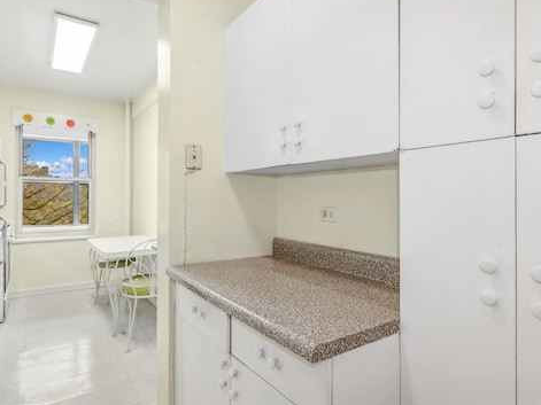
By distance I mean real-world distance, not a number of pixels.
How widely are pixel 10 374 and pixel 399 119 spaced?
2885mm

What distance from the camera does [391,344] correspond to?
922mm

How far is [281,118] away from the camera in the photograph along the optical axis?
133 cm

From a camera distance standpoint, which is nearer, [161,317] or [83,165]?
[161,317]

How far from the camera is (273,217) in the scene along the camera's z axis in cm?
191

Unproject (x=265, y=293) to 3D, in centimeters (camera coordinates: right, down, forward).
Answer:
(-2, 31, 117)

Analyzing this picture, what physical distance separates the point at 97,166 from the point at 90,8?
254 cm

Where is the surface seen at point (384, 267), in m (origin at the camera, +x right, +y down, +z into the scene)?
(0.44, 0.25, 1.34)

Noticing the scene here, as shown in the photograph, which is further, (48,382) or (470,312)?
(48,382)

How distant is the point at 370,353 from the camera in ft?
2.86

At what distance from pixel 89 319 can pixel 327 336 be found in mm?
3278

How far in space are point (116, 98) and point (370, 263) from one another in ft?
13.6

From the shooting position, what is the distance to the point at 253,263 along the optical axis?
5.51ft

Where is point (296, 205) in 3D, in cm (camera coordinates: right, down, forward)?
(14, 2, 180)

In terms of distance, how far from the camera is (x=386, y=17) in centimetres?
96

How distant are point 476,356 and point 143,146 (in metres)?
4.09

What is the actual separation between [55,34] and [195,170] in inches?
79.2

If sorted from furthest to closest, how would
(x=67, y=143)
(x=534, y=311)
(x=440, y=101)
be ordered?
(x=67, y=143)
(x=440, y=101)
(x=534, y=311)

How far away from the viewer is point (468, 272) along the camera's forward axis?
2.61 feet

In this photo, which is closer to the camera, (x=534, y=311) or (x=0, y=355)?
(x=534, y=311)

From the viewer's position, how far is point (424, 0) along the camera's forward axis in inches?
34.0

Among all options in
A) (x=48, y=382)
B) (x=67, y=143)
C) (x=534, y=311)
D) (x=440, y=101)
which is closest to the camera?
(x=534, y=311)

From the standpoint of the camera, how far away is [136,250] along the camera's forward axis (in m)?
2.94
